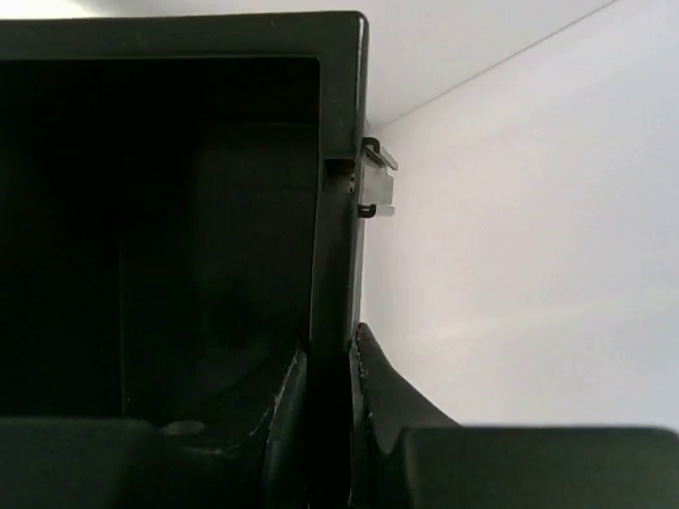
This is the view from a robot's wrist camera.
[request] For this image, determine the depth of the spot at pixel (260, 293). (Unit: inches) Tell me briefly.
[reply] The range from the camera to the spot at pixel (260, 293) is 7.4 in.
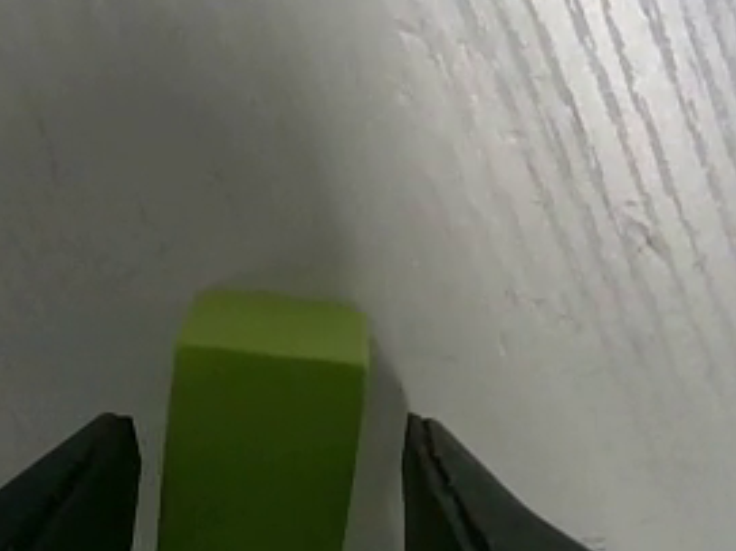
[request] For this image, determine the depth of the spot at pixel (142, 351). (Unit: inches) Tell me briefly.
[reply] The range from the camera to the spot at pixel (142, 351) is 6.0 in.
